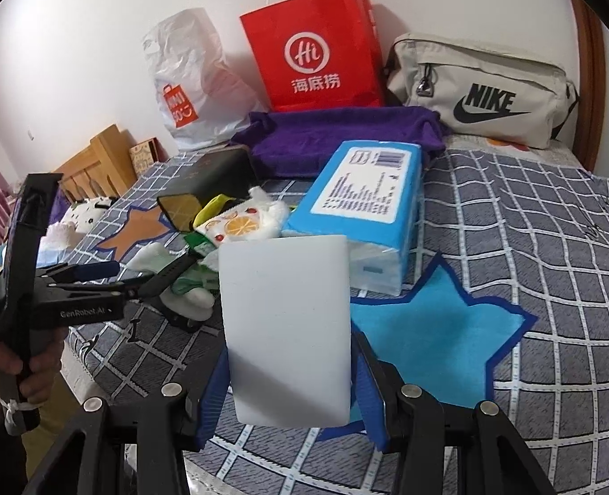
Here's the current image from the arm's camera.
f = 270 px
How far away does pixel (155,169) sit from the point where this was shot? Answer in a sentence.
It's about 558 millimetres away.

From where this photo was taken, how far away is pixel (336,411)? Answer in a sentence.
Pixel (336,411) sits about 93 millimetres away.

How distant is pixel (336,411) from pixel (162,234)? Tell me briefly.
Around 345 millimetres, point to point.

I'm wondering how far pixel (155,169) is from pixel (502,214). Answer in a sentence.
It's about 656 millimetres.

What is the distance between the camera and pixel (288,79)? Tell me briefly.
Around 467 millimetres.

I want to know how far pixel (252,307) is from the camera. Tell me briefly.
Close to 101 millimetres.

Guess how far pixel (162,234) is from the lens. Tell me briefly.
352 millimetres.

